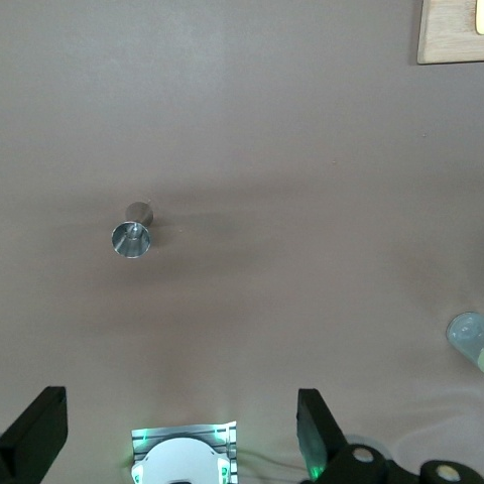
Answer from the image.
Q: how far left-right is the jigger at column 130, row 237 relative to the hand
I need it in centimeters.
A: 8.8 cm to the left
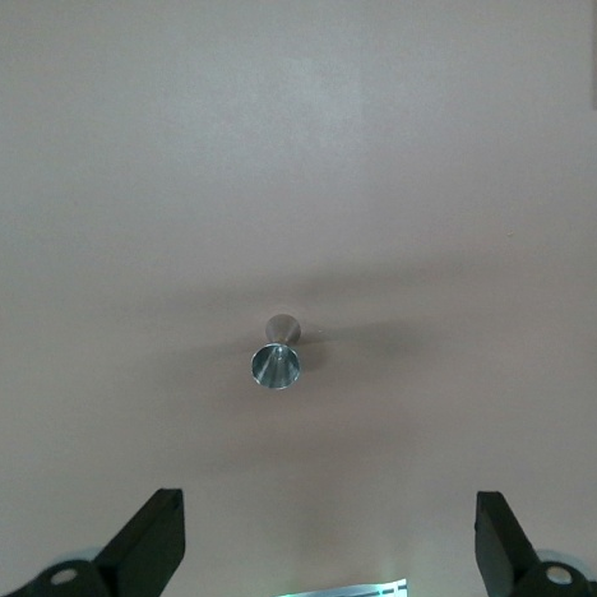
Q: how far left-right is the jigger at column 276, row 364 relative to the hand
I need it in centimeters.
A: 7.6 cm to the left
